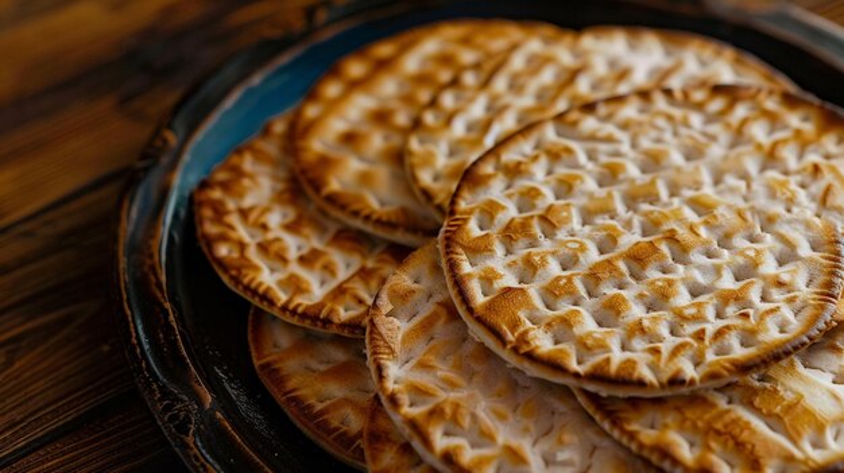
The estimated depth of the spot at <146, 233> from the camera is 366 millimetres.
The depth of the matzah cracker at <558, 89> is 377 millimetres.
The spot at <437, 28> has a depth from the camera of 410 millimetres.
The matzah cracker at <558, 89> and the spot at <146, 233> sit about 101 millimetres from each other.
The spot at <434, 28> lies at roughly 410 millimetres from the camera.
The real-world distance between the spot at <43, 209> and the spot at <437, 28> is approximately 109 millimetres.
